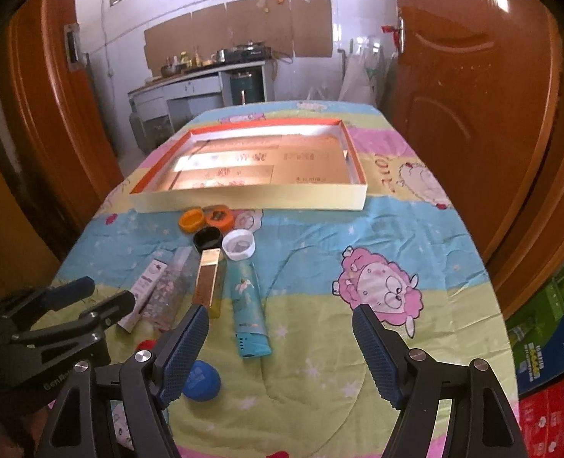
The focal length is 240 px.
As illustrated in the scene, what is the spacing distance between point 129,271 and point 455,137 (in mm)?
805

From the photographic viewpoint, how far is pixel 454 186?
559mm

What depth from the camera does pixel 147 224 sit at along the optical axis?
26.7cm

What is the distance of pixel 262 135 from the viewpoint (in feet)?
1.392

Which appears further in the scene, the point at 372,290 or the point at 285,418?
the point at 372,290

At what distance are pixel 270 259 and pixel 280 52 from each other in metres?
2.120

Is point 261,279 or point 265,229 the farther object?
point 265,229

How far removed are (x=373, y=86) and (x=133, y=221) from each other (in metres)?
1.540

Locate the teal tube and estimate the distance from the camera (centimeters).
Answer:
(249,313), 16.3 centimeters

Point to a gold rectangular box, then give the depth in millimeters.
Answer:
[208, 278], 183 millimeters

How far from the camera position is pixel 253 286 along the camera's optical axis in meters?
0.182

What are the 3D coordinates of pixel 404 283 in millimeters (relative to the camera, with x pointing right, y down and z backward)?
(107, 46, -183)

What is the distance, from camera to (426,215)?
245mm

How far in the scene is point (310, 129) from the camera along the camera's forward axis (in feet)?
1.339

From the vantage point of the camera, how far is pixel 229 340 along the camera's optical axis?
0.524 feet

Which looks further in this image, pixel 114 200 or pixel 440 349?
pixel 114 200

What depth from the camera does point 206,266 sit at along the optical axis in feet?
0.632

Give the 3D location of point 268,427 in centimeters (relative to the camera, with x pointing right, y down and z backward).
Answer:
(-0.9, 12.5, -11.1)

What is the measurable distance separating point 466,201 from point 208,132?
26.25 inches
